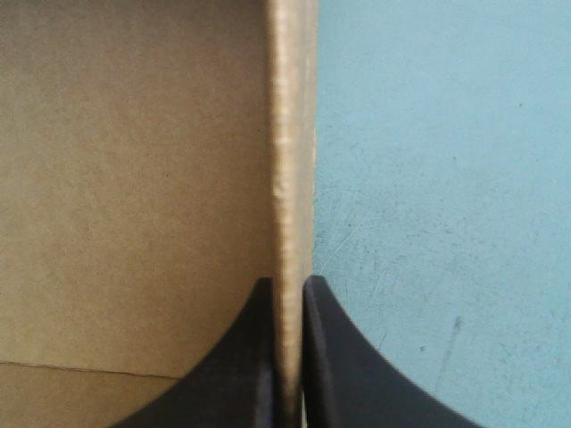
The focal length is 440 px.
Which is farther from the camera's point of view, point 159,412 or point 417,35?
point 417,35

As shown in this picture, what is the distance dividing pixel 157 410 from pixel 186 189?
0.350 feet

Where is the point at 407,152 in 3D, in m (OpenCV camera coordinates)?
(0.114, -0.037, 0.408)

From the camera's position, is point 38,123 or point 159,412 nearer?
point 159,412

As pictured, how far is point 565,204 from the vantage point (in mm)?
398

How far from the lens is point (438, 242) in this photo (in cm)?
38.8

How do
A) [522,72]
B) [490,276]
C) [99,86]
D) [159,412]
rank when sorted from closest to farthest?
[159,412] → [99,86] → [490,276] → [522,72]

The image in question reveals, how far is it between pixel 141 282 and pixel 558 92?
427 mm

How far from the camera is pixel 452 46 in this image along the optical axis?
0.436m

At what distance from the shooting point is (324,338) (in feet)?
0.284

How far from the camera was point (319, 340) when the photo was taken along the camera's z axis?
8.6 cm

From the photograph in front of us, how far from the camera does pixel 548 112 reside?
42.0 centimetres

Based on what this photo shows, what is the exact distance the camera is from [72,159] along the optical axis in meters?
0.165

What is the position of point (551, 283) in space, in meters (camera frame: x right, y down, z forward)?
(0.228, 0.077, 0.380)

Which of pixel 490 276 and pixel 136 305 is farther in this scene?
pixel 490 276

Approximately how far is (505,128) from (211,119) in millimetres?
350

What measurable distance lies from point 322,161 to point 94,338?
0.265m

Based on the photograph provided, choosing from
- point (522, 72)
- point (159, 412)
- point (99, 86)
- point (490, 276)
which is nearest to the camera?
point (159, 412)

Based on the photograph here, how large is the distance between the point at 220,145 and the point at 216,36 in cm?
3.7

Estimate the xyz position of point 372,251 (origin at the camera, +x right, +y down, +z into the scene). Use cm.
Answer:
(7.7, 5.0, 38.5)

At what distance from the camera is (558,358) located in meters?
0.365

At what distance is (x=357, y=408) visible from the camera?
6.4cm
